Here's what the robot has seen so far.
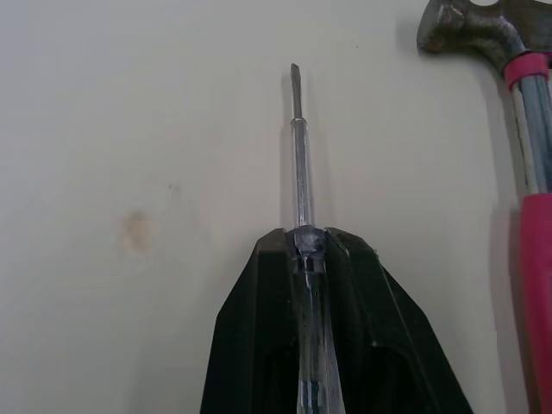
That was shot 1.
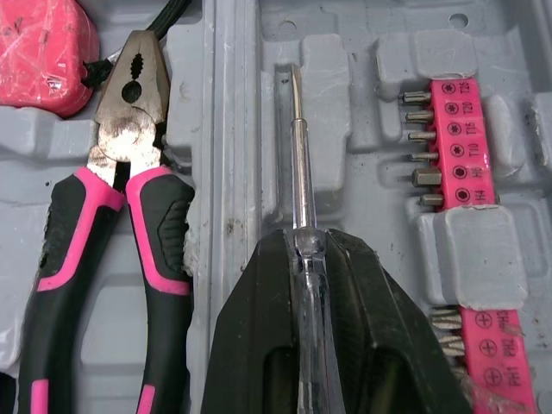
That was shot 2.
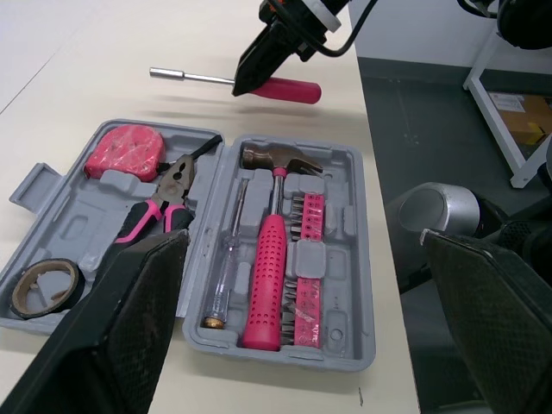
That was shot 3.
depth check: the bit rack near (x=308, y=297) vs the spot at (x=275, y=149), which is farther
The spot at (x=275, y=149).
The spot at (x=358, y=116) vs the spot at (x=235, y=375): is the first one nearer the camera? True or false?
False.
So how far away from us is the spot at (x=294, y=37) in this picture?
28.9 cm.
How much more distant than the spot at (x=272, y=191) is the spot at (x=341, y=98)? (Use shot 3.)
11.0 cm.
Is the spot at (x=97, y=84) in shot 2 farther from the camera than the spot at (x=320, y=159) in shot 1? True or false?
True.
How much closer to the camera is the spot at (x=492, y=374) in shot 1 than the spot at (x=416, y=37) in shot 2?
3.3 cm.
